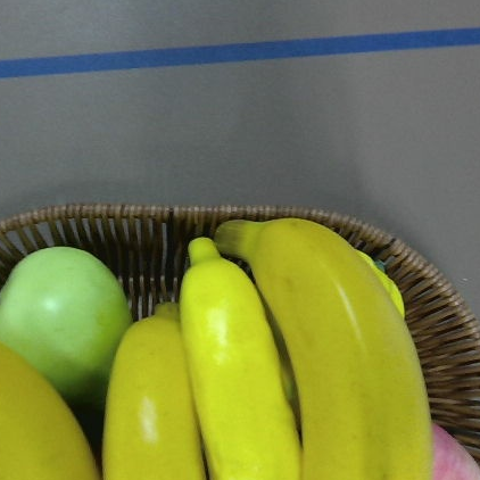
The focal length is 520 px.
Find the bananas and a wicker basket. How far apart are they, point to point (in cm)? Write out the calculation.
Bananas: pixel (234, 386), depth ~ 13.6 cm
Wicker basket: pixel (104, 222), depth ~ 24.2 cm
Difference in the image plane ~ 6.9 cm
Depth difference = 24.2 - 13.6 = 10.6 cm
Distance = sqrt(difference in the image plane**2 + depth difference**2) = sqrt(6.9**2 + 10.6**2) = 12.6 cm
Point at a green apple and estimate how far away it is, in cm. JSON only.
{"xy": [57, 312], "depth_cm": 19.3}
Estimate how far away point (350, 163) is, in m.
0.28
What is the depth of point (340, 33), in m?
0.29
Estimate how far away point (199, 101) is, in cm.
28.3
